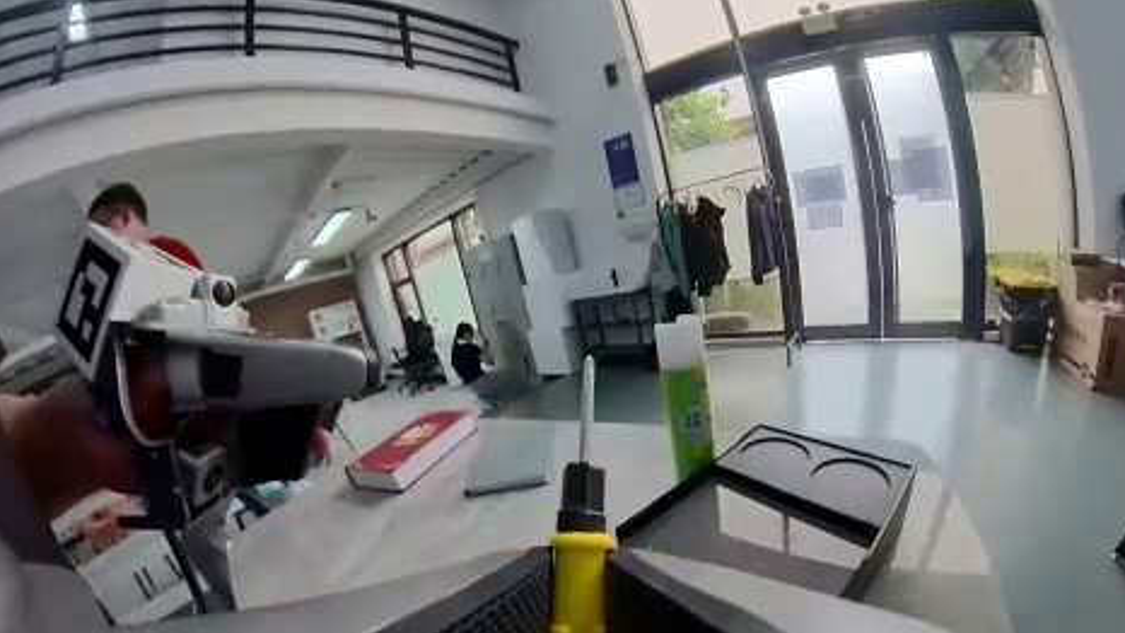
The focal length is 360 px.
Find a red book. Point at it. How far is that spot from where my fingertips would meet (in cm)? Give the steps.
Where the fingertips would meet: pixel (556, 544), depth ≈ 10.7 cm
Red book: pixel (411, 453), depth ≈ 69.6 cm
Forward = object depth - fingertip depth = 69.6 - 10.7 = 58.9 cm
Right of the fingertips ≈ -33.6 cm
Down from the fingertips ≈ 10.9 cm
Total distance = √(forward² + right² + down²) = √(58.9² + (-33.6)² + 10.9²) = 68.7 cm
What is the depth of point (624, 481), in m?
0.543
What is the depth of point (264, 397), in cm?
13.0
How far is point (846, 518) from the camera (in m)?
0.271
